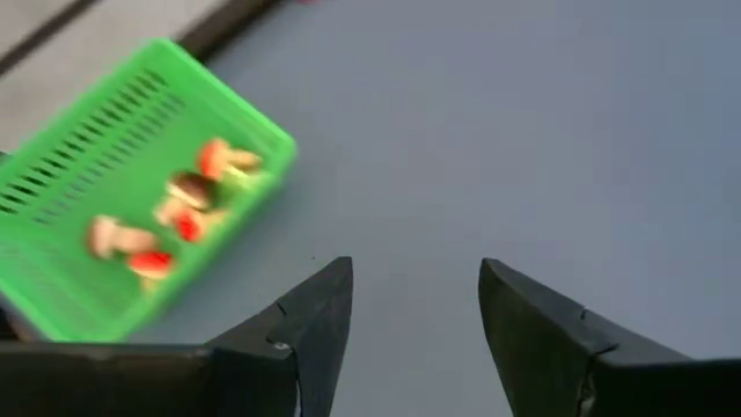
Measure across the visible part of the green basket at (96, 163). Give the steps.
Actual size ≈ 15.3 cm
Edge pixels: (9, 304), (233, 91)
Apparent size = √((233 - 9)² + (304 - 91)²) = 309 px
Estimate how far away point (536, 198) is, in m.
0.256
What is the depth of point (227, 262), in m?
0.251
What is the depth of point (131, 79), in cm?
22.0
